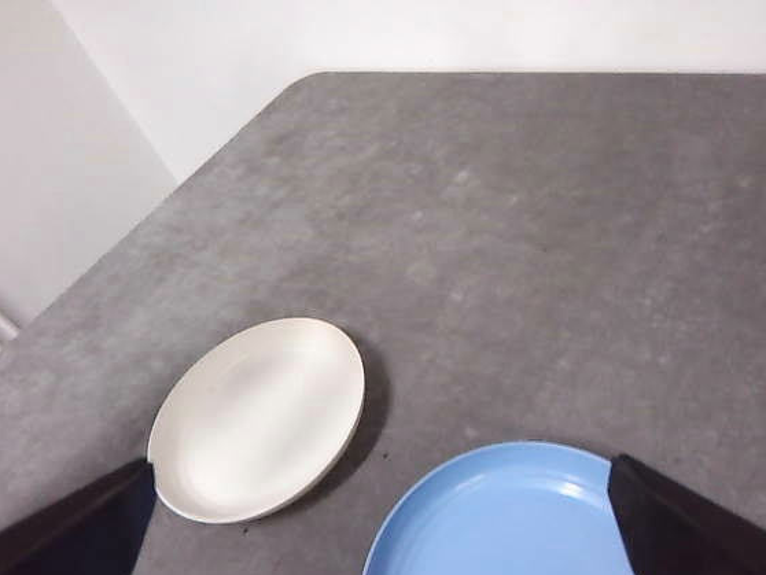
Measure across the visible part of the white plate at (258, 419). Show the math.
Real size ≈ 20.0 cm
Edge pixels: (171, 507), (345, 333)
Apparent size = √((345 − 171)² + (507 − 333)²) = 246 px
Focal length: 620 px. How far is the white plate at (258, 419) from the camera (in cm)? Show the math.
Distance = focal length × real size / apparent size = 620 × 20.0 / 246 = 50.4 cm
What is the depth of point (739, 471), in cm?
38.2
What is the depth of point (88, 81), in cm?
134.2
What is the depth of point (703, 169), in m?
0.559
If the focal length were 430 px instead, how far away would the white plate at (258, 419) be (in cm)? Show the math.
Distance = focal length × real size / apparent size = 430 × 20.0 / 246 = 35.0 cm
